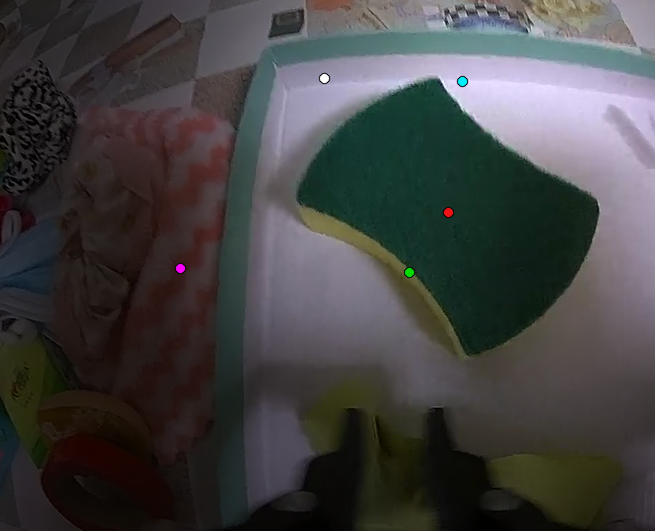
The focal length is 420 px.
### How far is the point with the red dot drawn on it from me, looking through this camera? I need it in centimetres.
It's roughly 13.4 centimetres from the lens.

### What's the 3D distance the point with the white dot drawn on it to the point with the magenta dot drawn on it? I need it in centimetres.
About 11.3 centimetres, straight-line.

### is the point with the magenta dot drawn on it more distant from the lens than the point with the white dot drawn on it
No

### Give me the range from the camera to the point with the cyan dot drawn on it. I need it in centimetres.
About 18.4 centimetres from the camera.

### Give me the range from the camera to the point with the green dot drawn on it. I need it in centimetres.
Its depth is about 13.4 centimetres.

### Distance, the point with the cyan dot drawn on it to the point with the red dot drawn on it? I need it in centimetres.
roughly 9.2 centimetres

